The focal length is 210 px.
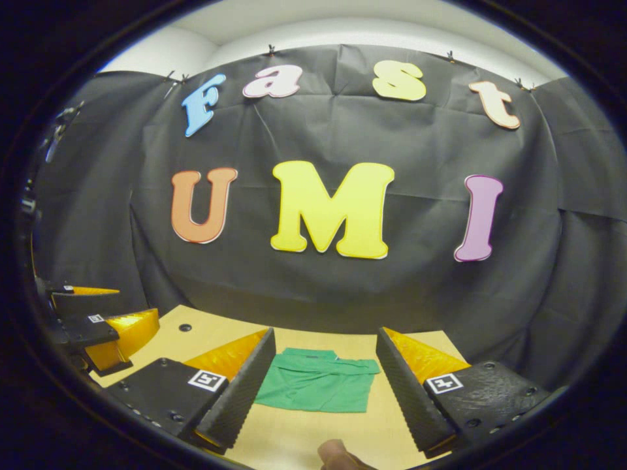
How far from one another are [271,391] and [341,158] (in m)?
0.75

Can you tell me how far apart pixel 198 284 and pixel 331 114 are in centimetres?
80.5

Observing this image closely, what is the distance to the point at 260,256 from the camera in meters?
0.63

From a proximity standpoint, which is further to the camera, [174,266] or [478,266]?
[174,266]

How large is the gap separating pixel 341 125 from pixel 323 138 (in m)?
0.08

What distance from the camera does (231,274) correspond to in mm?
651

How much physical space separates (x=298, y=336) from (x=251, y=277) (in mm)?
285

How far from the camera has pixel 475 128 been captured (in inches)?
18.28

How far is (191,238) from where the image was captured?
65.5 centimetres

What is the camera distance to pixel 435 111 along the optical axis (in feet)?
1.61

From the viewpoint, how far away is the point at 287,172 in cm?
59.2

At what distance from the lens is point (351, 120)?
1.797ft

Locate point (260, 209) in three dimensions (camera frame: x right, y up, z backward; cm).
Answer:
(-16.0, 8.9, -61.8)

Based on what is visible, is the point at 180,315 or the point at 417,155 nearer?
the point at 417,155

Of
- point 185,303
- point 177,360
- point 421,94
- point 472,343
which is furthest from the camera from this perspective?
point 185,303

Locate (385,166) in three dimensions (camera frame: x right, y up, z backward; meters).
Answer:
(0.202, 0.222, -0.540)

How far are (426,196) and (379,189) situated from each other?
141mm

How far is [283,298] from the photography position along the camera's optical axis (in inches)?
24.97

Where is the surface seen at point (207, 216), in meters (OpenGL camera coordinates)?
(-0.363, 0.073, -0.646)

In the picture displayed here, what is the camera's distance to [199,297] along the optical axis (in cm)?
69.5

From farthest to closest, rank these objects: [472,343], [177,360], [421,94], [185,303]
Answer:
[185,303] → [472,343] → [421,94] → [177,360]

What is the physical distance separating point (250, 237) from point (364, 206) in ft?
1.17

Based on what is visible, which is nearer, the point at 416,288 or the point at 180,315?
the point at 416,288
